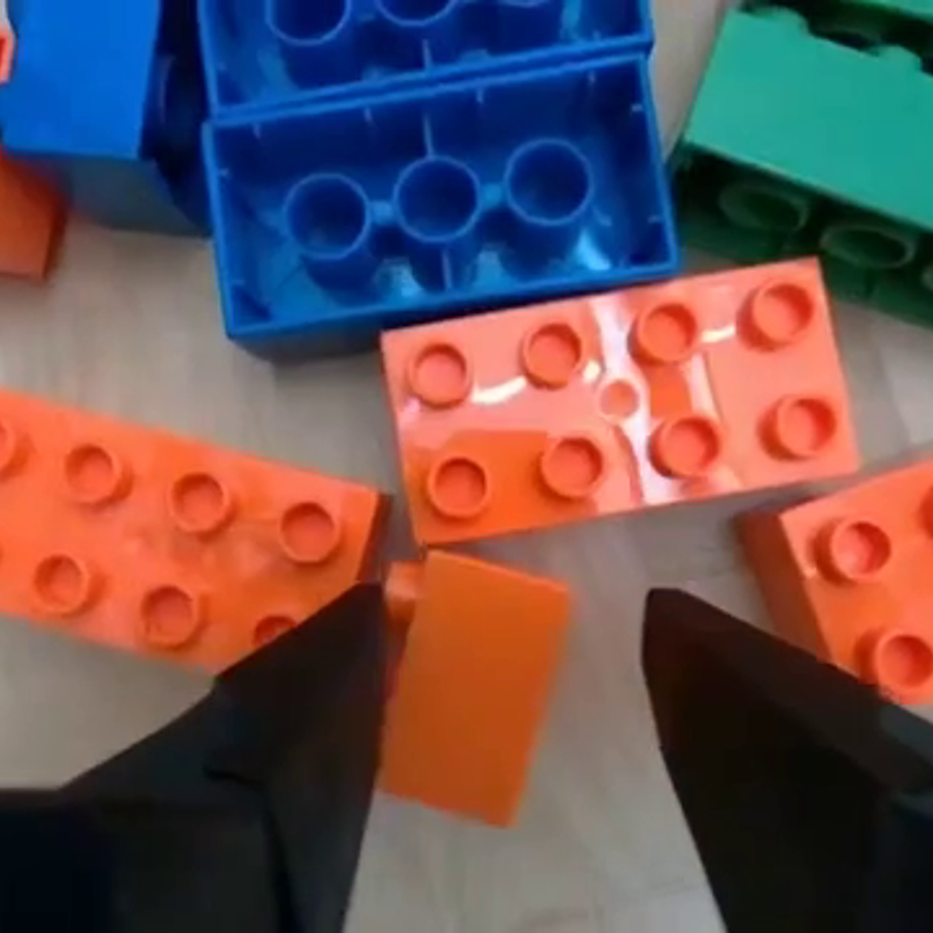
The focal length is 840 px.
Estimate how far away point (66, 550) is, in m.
0.112
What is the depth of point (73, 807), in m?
0.033
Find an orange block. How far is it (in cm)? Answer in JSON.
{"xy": [475, 680], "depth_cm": 9.8}
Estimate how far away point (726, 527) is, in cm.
13.2
